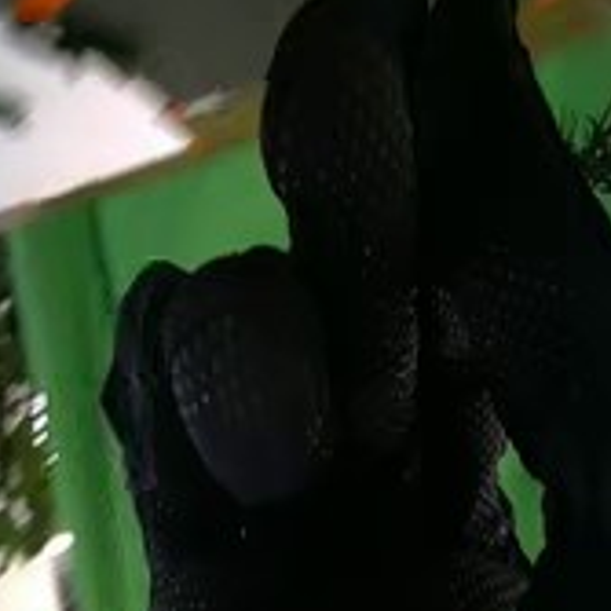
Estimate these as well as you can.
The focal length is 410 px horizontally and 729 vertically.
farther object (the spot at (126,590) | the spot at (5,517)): The spot at (5,517).
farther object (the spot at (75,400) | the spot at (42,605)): The spot at (42,605).
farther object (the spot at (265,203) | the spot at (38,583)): The spot at (38,583).
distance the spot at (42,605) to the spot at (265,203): 2.91 metres.
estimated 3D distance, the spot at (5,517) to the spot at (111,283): 1.82 metres.
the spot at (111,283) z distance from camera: 1.36 metres.
